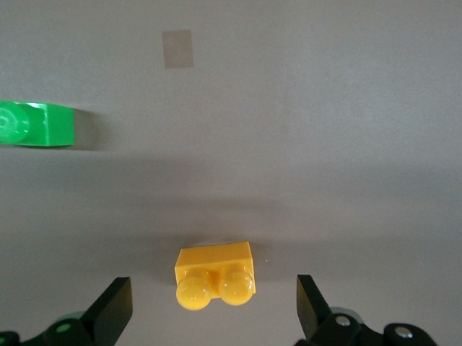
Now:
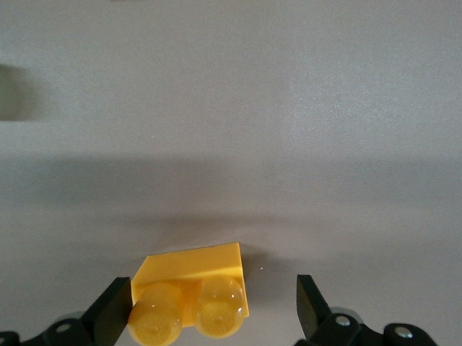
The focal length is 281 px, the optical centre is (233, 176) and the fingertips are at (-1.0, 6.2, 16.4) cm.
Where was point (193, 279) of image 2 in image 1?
[217, 265]
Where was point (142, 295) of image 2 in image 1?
[183, 275]
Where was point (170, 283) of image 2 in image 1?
[201, 268]
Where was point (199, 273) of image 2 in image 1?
[221, 261]
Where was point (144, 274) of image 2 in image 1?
[182, 260]
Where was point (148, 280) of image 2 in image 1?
[185, 265]
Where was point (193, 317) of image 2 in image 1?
[219, 291]
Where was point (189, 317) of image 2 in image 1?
[216, 291]
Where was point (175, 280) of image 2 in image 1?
[204, 265]
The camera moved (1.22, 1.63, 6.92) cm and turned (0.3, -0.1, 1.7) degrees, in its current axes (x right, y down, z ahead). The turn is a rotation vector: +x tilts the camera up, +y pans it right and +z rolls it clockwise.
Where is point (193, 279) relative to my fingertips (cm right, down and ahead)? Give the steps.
In image 1: (217, 265)
Lens distortion: small
Without the rotation = (217, 265) rotated by (-0.3, 0.1, -1.7) degrees = (220, 267)
Disparity in x = 220 - 193 = 27 px
Pixels from centre = 220 - 233 = -13 px
Depth = (focal length * move right - pixels from centre * move ahead) / disparity = (281 * 1.22 - (-13) * 6.92) / 27 = (342.82 - (-89.96)) / 27 = 432.78 / 27 = 16.0 cm
Right of the camera = (x - centre x) * depth / focal length = (193 - 233) * 16.0 / 281 = -2.3 cm
Down from the camera = (y - centre y) * depth / focal length = (279 - 176) * 16.0 / 281 = 5.9 cm
From the fingertips = (right, down, depth) - fingertips = (-2.3, 5.9, 16.0) - (-1.0, 6.2, 16.4) = (-1.3, -0.3, -0.4) cm
If I closed now, would that point be between the fingertips? yes
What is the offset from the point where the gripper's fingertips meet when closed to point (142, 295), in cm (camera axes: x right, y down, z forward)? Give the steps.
In image 1: (183, 275)
Lens distortion: small
Without the rotation = (183, 275) rotated by (-0.3, 0.1, -1.7) degrees = (186, 278)
Disparity in x = 186 - 142 = 44 px
Pixels from centre = 186 - 233 = -47 px
Depth = (focal length * move right - pixels from centre * move ahead) / disparity = (281 * 1.22 - (-47) * 6.92) / 44 = (342.82 - (-325.24)) / 44 = 668.06 / 44 = 15.2 cm
Right of the camera = (x - centre x) * depth / focal length = (142 - 233) * 15.2 / 281 = -4.9 cm
Down from the camera = (y - centre y) * depth / focal length = (295 - 176) * 15.2 / 281 = 6.4 cm
From the fingertips = (right, down, depth) - fingertips = (-4.9, 6.4, 15.2) - (-1.0, 6.2, 16.4) = (-3.9, 0.2, -1.2) cm
If I closed now, would that point be between the fingertips? maybe
